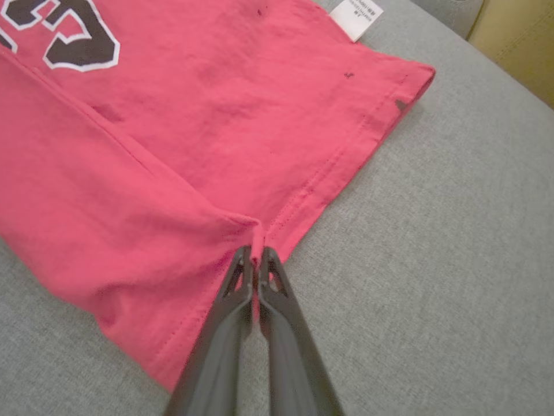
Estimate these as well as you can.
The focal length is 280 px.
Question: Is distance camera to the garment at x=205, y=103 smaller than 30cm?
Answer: yes

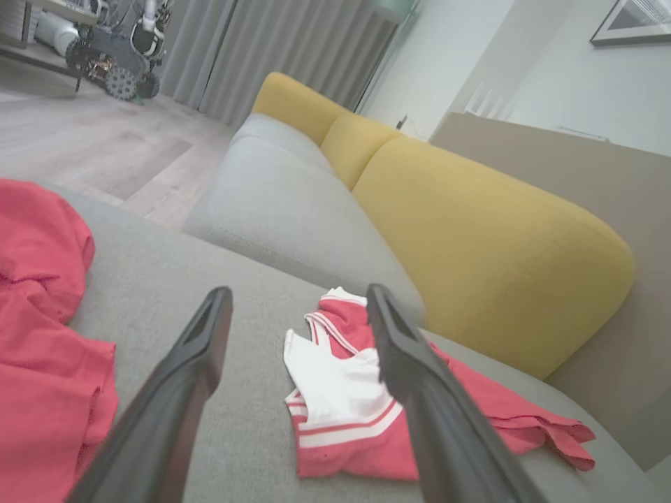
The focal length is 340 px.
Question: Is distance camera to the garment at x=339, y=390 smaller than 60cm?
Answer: yes

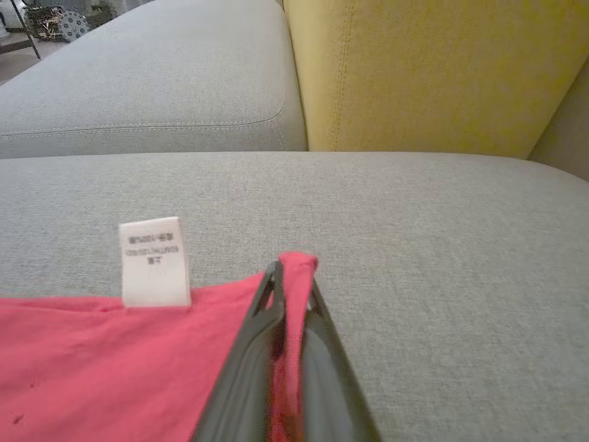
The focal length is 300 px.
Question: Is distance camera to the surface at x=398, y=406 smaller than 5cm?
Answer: no

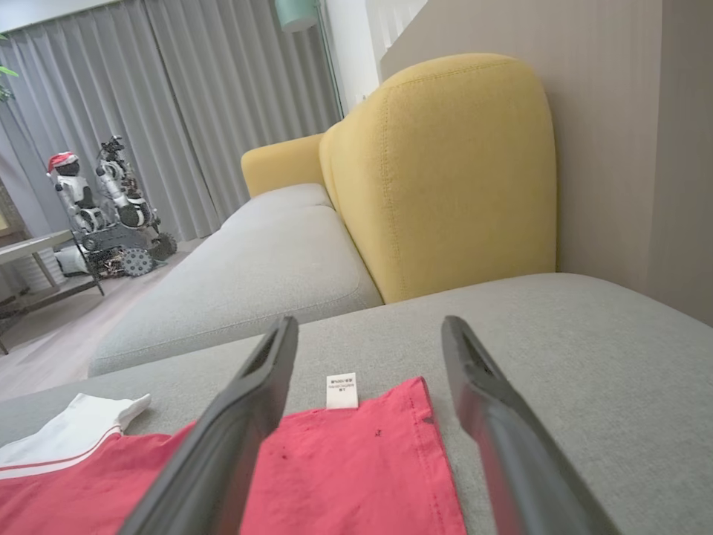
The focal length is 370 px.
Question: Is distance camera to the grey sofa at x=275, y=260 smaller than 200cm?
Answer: yes

